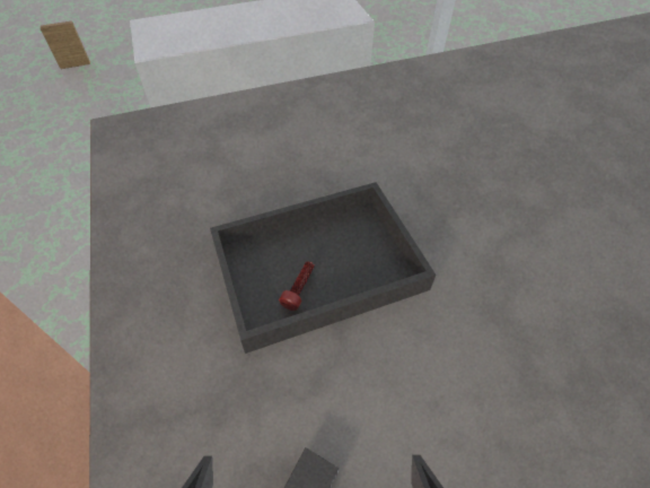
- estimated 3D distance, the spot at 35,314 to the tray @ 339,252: 1395 mm
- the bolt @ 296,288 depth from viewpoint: 475 mm
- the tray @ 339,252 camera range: 524 mm
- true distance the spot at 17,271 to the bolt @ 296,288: 1548 mm
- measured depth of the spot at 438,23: 2130 mm
